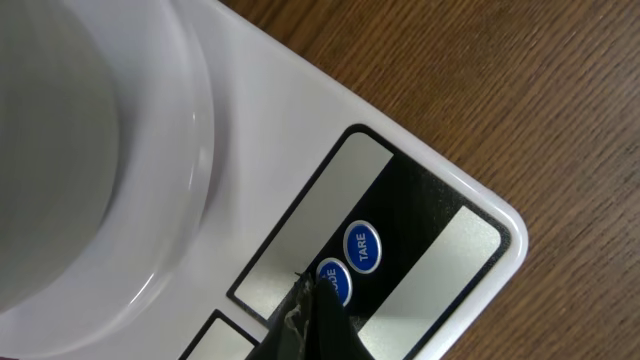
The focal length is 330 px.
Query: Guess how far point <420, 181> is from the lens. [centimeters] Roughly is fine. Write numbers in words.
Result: nine centimetres
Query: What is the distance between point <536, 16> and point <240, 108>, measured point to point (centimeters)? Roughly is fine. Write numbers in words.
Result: ten centimetres
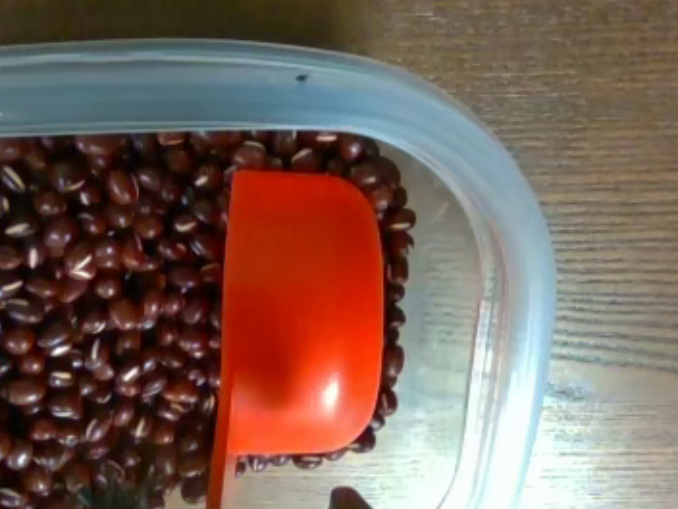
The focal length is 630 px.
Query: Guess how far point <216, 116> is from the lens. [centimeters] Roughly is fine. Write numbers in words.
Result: nine centimetres
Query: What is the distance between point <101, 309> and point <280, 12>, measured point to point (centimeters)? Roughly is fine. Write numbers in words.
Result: nine centimetres
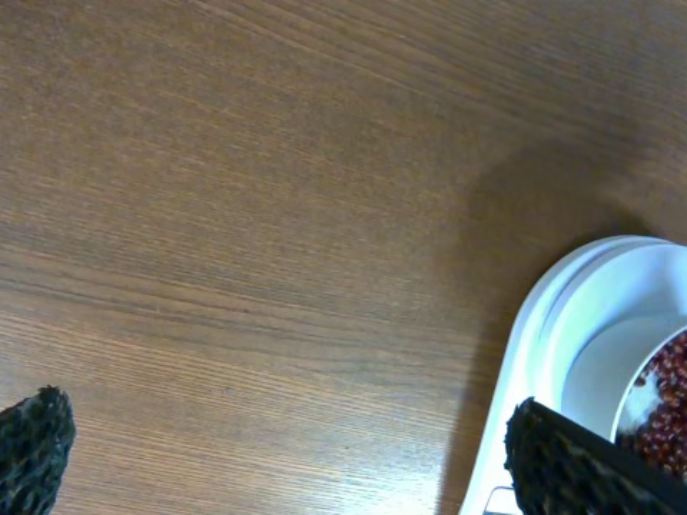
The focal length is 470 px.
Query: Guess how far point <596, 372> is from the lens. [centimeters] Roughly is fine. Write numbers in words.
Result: twenty-five centimetres
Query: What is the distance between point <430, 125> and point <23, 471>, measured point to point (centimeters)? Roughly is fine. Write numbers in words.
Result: twenty-five centimetres
